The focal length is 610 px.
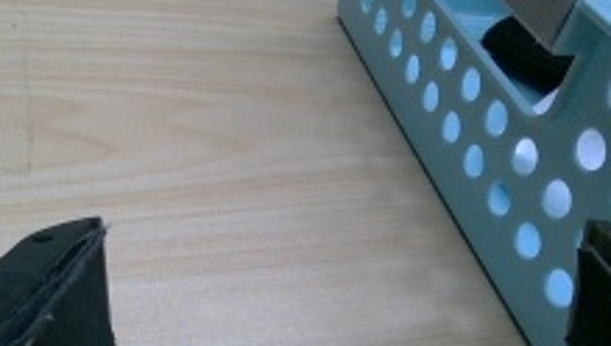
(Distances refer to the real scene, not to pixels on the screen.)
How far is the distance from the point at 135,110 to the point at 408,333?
0.112 meters

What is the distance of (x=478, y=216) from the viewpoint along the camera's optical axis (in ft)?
0.591

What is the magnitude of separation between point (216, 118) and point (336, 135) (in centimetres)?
4.2

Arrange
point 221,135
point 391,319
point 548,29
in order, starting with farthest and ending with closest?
1. point 221,135
2. point 391,319
3. point 548,29

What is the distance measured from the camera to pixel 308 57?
0.805 ft

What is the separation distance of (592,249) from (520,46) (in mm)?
183

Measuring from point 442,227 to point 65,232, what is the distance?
13.2cm

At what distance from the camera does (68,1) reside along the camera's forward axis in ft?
0.776

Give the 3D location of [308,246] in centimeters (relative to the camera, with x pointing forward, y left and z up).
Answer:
(17.3, -0.1, -2.1)

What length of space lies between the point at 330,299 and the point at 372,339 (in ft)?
0.050

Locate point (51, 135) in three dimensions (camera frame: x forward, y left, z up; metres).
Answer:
(0.182, 0.077, 0.011)

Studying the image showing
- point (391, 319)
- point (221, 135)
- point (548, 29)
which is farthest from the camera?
point (221, 135)

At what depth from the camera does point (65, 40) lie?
217 millimetres

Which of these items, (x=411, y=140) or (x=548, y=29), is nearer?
(x=548, y=29)

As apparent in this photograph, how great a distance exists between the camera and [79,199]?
0.545 ft

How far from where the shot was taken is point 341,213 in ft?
0.607

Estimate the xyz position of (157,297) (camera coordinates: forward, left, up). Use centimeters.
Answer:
(14.9, 3.7, -3.1)

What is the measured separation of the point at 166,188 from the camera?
17.6cm

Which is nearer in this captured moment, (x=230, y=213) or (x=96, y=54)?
(x=230, y=213)

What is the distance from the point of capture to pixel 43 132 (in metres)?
0.182

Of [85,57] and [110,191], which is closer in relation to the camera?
[110,191]

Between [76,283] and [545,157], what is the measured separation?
4.62 inches

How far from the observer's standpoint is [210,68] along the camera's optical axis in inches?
8.87
